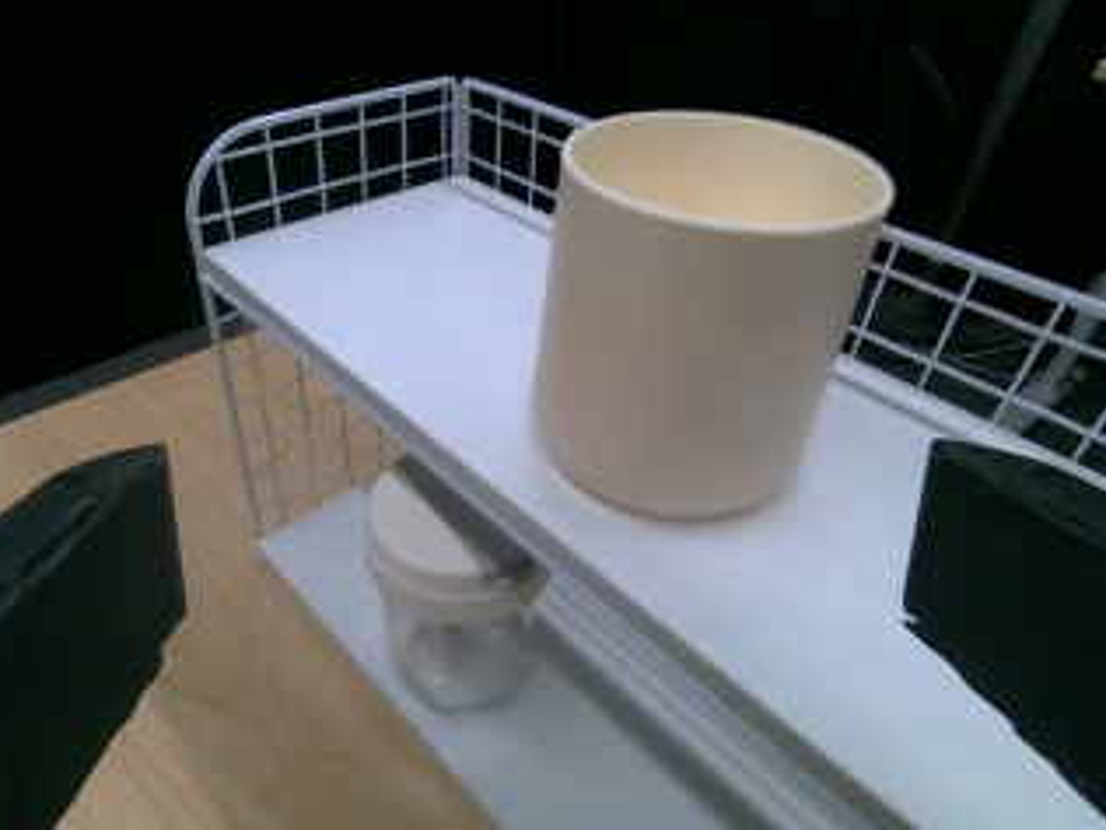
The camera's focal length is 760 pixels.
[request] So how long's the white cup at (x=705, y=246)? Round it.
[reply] 12 cm
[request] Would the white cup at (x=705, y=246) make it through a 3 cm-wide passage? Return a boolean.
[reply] false
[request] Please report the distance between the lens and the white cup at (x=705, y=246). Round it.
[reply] 16 cm
